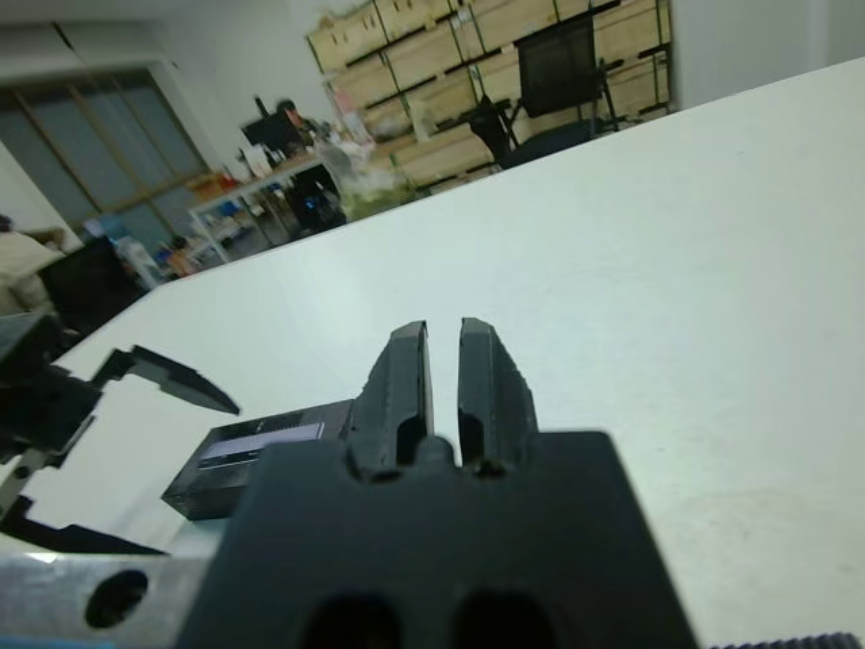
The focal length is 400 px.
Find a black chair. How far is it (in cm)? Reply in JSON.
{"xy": [561, 75], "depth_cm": 204.1}
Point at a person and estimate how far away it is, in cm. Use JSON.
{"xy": [291, 123], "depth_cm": 343.5}
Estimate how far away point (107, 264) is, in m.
1.899
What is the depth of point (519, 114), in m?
2.272
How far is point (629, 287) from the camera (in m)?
0.274
